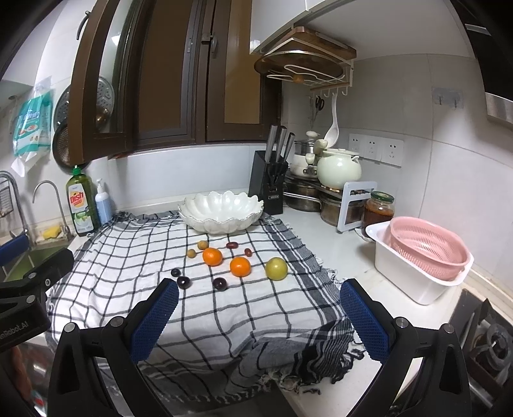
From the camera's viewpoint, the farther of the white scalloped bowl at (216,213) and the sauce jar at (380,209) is the white scalloped bowl.
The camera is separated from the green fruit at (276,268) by 39.7cm.
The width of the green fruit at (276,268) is 4.8cm.
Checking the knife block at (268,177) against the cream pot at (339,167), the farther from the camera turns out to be the knife block.
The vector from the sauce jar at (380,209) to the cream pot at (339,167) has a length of 18.5cm.
